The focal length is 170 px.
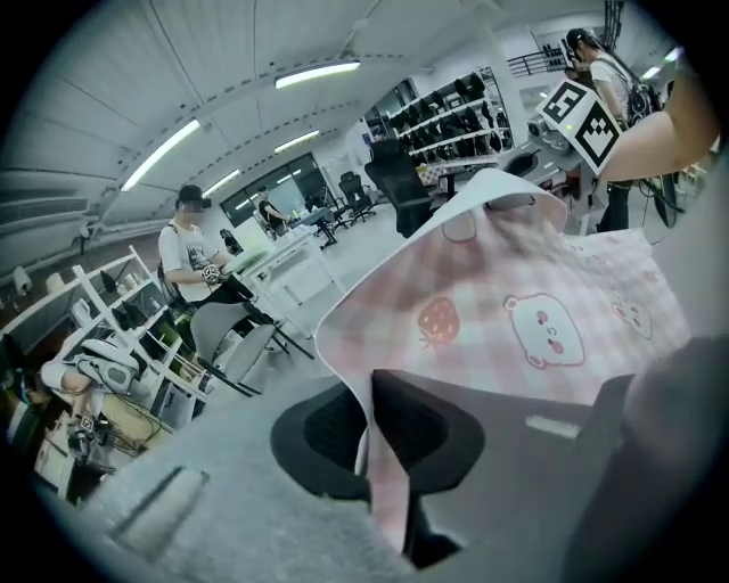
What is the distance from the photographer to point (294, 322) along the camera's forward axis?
1361mm

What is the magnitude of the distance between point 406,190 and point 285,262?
1.25 m

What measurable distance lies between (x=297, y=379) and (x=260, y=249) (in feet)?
3.67

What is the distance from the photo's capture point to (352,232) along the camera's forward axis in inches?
139.12

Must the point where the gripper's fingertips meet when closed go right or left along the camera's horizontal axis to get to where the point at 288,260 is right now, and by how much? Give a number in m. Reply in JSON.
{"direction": "left", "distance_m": 0.760}

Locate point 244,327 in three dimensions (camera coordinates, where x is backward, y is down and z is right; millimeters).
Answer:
(-1319, 364, -1090)

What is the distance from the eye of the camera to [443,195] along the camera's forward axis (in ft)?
9.84

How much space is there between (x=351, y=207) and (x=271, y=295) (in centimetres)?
316.9

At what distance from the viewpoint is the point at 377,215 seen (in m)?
3.88

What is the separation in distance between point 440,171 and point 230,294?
3.29m

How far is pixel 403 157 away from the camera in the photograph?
1182 mm

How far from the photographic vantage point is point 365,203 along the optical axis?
369.6 cm

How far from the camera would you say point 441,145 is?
221.0 centimetres

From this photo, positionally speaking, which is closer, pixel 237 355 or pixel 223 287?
pixel 237 355

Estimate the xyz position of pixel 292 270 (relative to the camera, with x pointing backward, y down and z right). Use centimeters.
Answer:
(-128.2, -12.7, -58.7)

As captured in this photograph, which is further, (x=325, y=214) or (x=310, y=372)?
(x=325, y=214)

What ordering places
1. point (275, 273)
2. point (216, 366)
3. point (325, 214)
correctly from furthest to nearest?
point (325, 214) → point (216, 366) → point (275, 273)

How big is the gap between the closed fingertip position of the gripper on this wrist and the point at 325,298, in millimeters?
1843

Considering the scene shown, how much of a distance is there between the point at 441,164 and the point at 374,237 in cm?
171.3

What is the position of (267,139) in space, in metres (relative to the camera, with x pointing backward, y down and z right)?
(-2.892, -3.398, -2.300)

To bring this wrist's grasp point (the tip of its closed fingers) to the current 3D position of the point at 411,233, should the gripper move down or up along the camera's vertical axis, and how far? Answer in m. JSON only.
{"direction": "up", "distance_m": 0.452}

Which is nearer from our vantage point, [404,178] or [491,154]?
[404,178]

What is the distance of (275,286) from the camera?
121.6 centimetres

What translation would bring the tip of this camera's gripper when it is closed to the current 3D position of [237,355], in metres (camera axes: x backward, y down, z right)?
(-0.813, 0.400, -0.854)

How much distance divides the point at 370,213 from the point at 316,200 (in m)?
1.43

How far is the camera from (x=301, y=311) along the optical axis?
1888 mm

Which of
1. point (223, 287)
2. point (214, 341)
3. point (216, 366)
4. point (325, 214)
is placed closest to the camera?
point (214, 341)
